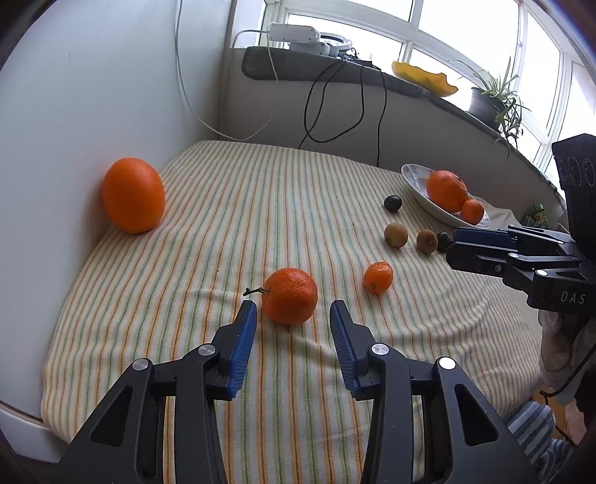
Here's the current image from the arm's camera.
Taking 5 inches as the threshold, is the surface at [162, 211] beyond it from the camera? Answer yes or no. Yes
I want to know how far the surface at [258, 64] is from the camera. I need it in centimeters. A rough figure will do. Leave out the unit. 37
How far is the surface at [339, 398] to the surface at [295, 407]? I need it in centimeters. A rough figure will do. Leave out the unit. 3
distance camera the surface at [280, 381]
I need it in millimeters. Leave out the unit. 118
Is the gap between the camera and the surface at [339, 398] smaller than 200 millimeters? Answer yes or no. Yes
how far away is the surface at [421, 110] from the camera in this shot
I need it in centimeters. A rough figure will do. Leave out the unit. 42
